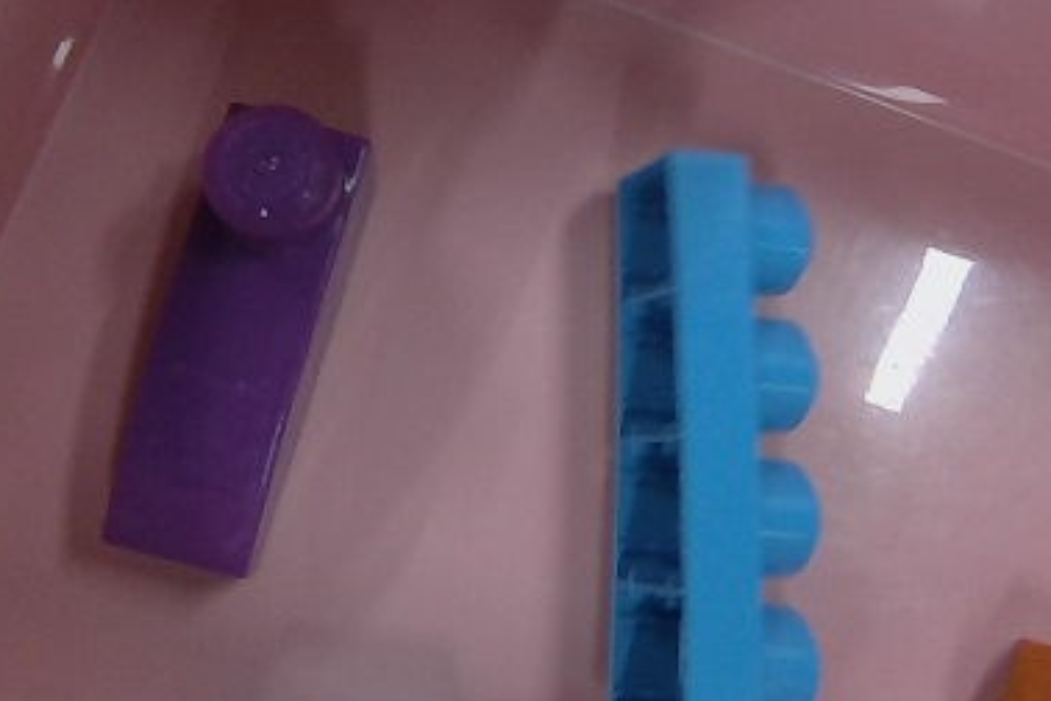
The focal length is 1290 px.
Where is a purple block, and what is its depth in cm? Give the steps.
Pixel: (243, 318)
Opposite edges: (174, 558), (301, 114)
Apparent size = √((301 - 174)² + (558 - 114)²) = 462 px
Real size ≈ 9.7 cm
Distance = focal length · real size / apparent size = 1290 · 9.7 / 462 = 27.1 cm
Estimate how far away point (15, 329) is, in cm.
28.8
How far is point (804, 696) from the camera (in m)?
0.276
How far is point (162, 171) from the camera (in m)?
0.297
